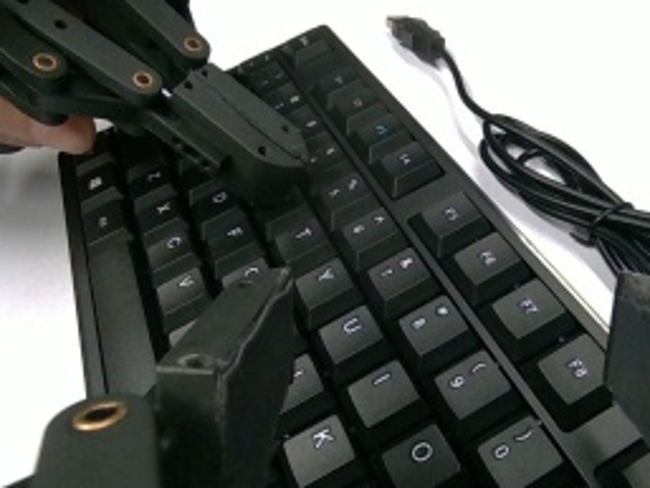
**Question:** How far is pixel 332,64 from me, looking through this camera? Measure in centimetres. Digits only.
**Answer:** 22.9

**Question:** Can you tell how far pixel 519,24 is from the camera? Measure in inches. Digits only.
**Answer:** 9.6

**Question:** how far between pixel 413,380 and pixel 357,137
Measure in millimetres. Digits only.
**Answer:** 91

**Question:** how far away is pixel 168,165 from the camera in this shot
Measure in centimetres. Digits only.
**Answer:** 21.7

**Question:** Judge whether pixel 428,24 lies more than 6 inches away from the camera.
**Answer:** yes

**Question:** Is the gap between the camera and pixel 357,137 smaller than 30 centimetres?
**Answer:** yes

